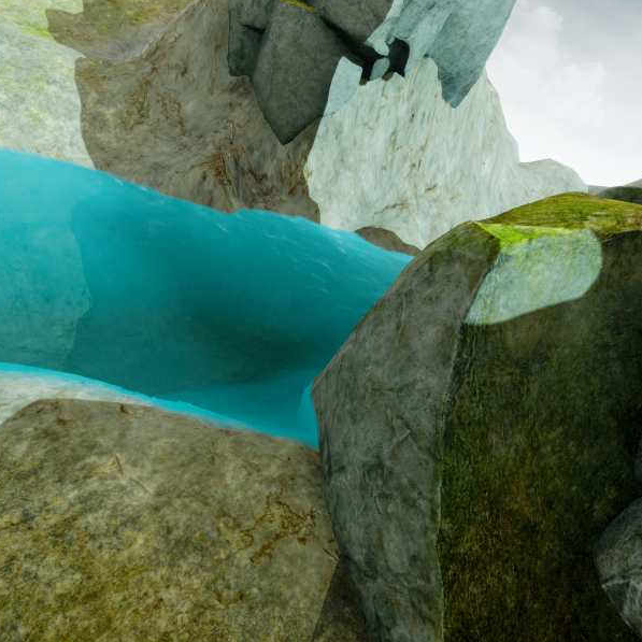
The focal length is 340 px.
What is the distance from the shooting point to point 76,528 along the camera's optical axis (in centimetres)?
445

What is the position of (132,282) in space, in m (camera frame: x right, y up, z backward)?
(-8.31, 1.69, -15.00)

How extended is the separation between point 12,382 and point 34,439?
154cm

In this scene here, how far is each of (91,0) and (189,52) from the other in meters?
10.9

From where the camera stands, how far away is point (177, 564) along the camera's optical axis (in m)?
4.52

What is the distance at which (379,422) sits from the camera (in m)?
5.13

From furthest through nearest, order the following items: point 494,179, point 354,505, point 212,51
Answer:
point 494,179
point 212,51
point 354,505

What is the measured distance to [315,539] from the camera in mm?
5365

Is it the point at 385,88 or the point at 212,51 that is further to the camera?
the point at 385,88

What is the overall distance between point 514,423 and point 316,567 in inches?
138

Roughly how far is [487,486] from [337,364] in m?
3.24

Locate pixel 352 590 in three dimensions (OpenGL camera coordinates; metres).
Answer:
(0.45, -3.93, -4.96)

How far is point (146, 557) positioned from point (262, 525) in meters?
1.62

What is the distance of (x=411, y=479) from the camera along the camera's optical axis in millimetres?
4510

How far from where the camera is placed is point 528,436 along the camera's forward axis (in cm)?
429

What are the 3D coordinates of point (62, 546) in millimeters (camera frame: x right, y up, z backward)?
(-3271, -2861, -4252)

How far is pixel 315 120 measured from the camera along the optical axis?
59.6 feet

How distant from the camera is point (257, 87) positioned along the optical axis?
1682 centimetres

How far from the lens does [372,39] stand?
16060 millimetres

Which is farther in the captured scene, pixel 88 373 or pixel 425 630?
pixel 88 373

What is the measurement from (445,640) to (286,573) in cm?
215

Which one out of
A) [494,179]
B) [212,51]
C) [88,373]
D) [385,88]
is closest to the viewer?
[88,373]

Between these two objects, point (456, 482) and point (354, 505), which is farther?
point (354, 505)
